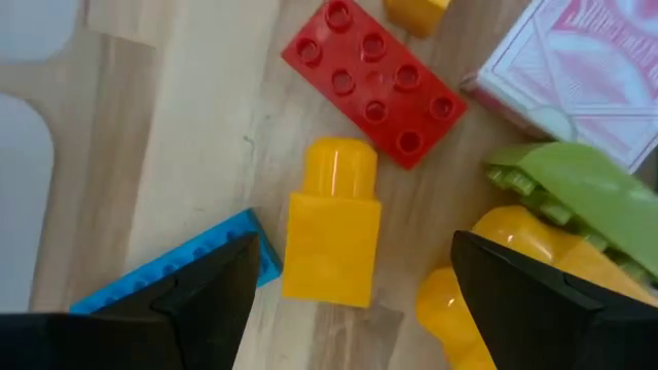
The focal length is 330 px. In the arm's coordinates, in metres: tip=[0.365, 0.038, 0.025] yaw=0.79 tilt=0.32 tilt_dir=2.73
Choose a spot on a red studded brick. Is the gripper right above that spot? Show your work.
Red studded brick: at (375, 79)
Where the gripper would land: (362, 243)
Error right in the image ≈ 0.005 m
Error up in the image ≈ 0.057 m
Image right, in the arm's axes = (cos(yaw), sin(yaw)) = (cos(0.79), sin(0.79)) = (0.704, 0.710)
Image up, in the arm's axes = (-sin(yaw), cos(yaw)) = (-0.710, 0.704)
Move = error right × image right + error up × image up = 0.005 × (0.704, 0.710) + 0.057 × (-0.710, 0.704) = (-0.037, 0.044) m
New position = tip + move = (0.365, 0.038) + (-0.037, 0.044) = (0.328, 0.082) m
Length of the move = √((-0.037)² + 0.044²) = 0.057 m
Lined up (within 0.02 m)? 0.057 ≥ 0.02, so no
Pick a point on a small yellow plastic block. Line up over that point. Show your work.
Small yellow plastic block: at (333, 226)
Where the gripper would land: (362, 243)
Error right in the image ≈ -0.010 m
Error up in the image ≈ 0.006 m
Image right, in the arm's axes = (cos(yaw), sin(yaw)) = (cos(0.79), sin(0.79)) = (0.704, 0.710)
Image up, in the arm's axes = (-sin(yaw), cos(yaw)) = (-0.710, 0.704)
Move = error right × image right + error up × image up = -0.010 × (0.704, 0.710) + 0.006 × (-0.710, 0.704) = (-0.011, -0.003) m
New position = tip + move = (0.365, 0.038) + (-0.011, -0.003) = (0.354, 0.035) m
Length of the move = √((-0.011)² + (-0.003)²) = 0.011 m
Lined up before moving (within 0.02 m)? 0.011 < 0.02, so yes
